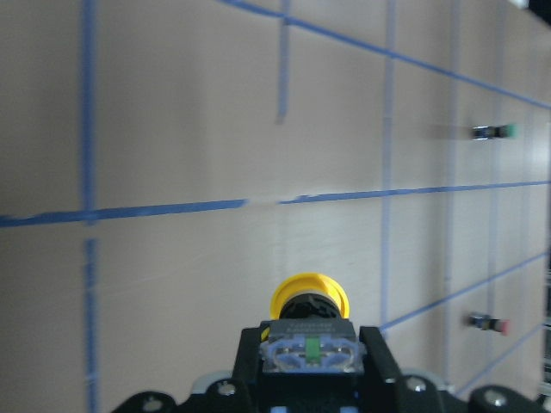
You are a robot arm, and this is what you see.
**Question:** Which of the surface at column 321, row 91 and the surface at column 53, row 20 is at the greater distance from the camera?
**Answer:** The surface at column 321, row 91

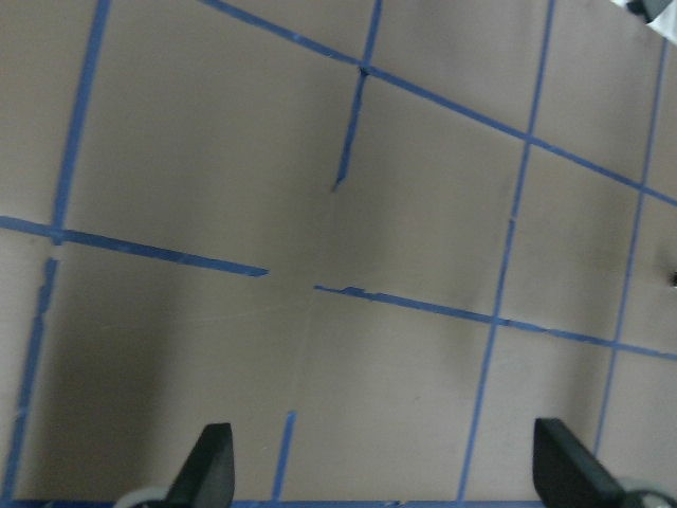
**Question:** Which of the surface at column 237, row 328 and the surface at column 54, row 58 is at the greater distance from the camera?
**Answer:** The surface at column 237, row 328

